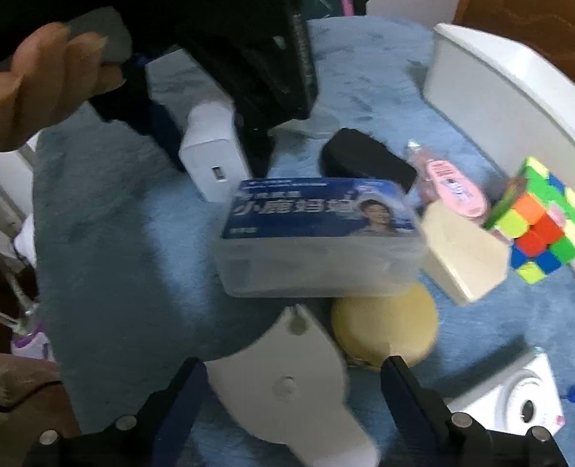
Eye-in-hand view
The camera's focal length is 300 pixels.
Prompt: Estimate the camera's range to the round gold tin @ (381, 323).
Response: 5.0in

Prompt: what is distance of the beige wedge @ (463, 251) to the camera
Response: 5.6in

Prompt: How much distance lies between the point at (182, 149) and the blue-labelled box @ (319, 232), point to point?
Response: 3.3in

